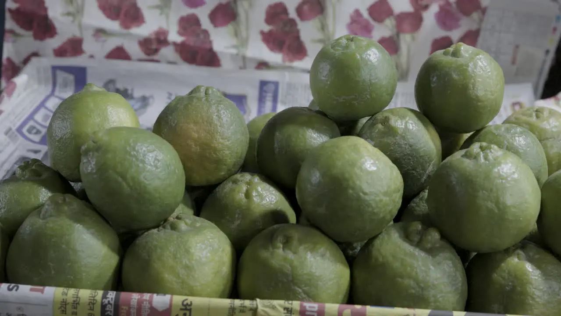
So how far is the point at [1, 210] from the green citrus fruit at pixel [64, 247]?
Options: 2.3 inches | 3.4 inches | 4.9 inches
3.4 inches
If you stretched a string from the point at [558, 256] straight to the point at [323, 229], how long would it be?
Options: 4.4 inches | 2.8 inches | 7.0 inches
7.0 inches
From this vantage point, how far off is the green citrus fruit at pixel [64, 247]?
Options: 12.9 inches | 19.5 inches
19.5 inches
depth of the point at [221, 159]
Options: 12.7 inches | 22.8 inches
22.8 inches
